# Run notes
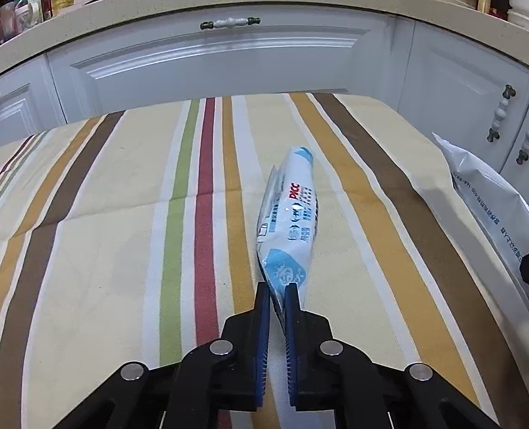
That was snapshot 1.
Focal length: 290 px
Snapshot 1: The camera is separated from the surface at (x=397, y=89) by 625 mm.
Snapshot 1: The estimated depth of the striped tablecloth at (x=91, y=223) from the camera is 185 mm.
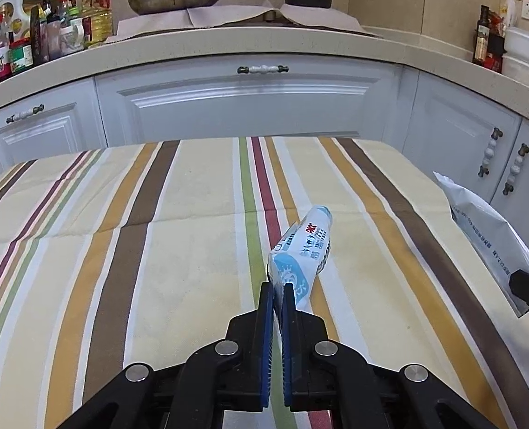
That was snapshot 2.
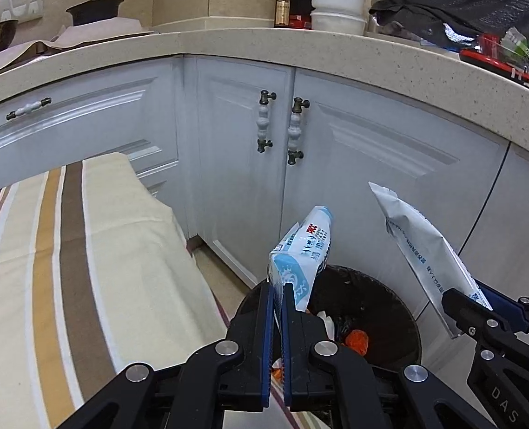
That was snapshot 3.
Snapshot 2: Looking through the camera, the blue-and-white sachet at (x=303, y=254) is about 145 mm away.
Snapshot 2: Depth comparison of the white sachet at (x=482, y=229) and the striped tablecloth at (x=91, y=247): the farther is the striped tablecloth.
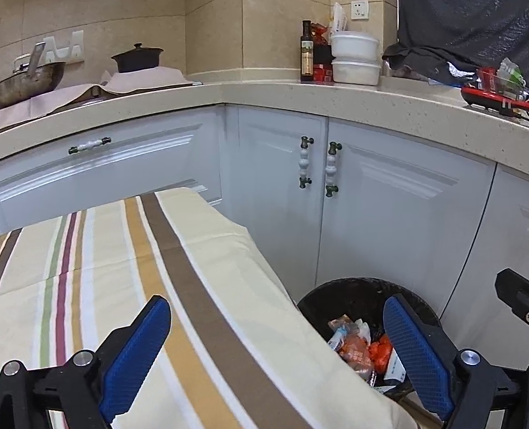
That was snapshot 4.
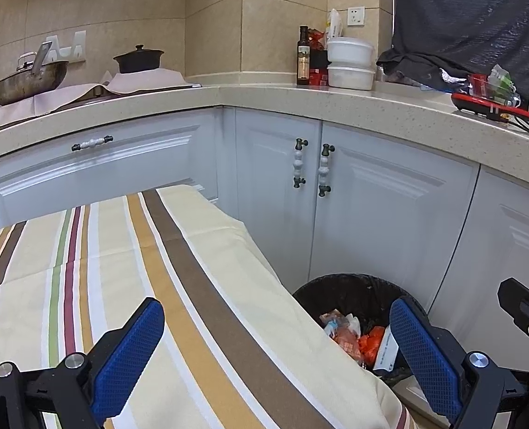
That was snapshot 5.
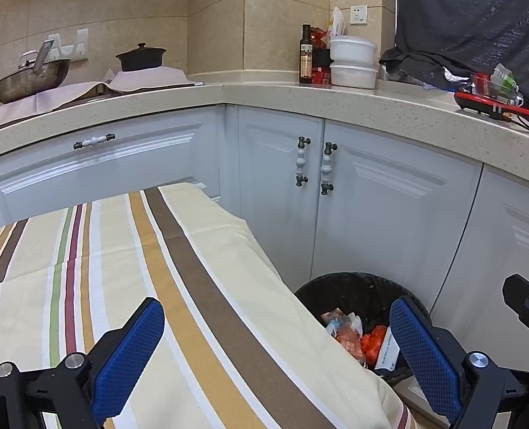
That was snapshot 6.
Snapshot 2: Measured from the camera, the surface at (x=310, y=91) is 658 mm away.
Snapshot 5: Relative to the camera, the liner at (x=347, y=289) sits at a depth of 564 mm.
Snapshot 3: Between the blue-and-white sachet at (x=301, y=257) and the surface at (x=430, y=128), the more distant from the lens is the surface at (x=430, y=128).
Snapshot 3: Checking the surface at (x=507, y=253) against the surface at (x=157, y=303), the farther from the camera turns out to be the surface at (x=507, y=253).
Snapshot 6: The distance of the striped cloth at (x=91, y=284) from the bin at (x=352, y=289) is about 481 mm.
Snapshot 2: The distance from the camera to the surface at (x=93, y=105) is 530 mm.
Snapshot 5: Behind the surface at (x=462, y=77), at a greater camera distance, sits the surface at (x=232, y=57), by 218 mm.
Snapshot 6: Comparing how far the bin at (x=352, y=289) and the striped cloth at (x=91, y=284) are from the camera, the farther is the bin.
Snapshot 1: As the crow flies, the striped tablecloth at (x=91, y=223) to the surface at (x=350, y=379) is 198 mm.
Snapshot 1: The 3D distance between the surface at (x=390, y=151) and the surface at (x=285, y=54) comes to 421 mm.
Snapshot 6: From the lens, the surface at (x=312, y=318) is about 243 mm away.
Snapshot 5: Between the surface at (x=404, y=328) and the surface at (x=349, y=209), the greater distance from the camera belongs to the surface at (x=349, y=209).
